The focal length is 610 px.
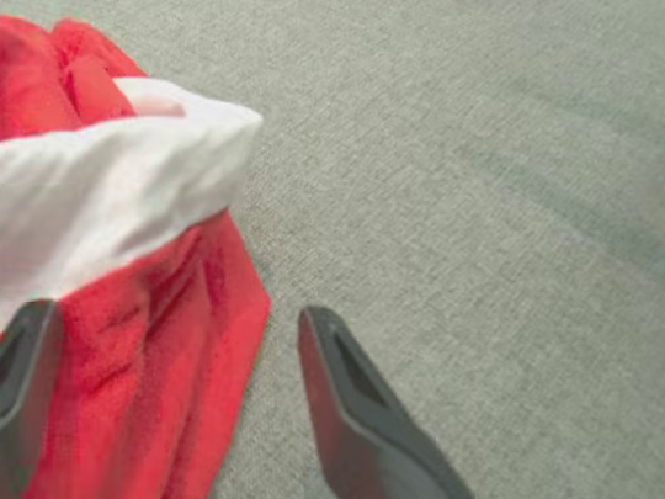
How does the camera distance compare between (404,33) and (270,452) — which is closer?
(270,452)

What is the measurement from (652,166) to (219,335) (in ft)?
0.51

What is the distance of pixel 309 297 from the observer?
160mm

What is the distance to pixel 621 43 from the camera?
27.3 centimetres

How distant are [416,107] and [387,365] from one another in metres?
0.10

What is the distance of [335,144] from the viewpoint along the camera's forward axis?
20.4cm

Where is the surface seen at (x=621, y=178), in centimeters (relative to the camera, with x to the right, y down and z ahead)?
(8.6, -2.1, 21.7)

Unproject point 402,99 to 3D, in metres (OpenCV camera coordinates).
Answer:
(0.022, -0.051, 0.225)

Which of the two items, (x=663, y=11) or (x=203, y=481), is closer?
(x=203, y=481)

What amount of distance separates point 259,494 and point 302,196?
3.55 inches

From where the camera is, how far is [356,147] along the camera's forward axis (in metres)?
0.20

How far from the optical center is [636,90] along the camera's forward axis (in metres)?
0.25

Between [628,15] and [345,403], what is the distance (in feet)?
0.85

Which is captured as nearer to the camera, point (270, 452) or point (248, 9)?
point (270, 452)

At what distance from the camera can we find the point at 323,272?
167mm

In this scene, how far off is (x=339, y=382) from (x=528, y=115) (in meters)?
0.16

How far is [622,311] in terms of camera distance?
182 mm

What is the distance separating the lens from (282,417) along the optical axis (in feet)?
0.45

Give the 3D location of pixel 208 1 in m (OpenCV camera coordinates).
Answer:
(-0.052, -0.106, 0.261)

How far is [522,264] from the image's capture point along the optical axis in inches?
7.24

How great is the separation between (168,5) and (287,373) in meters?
0.18
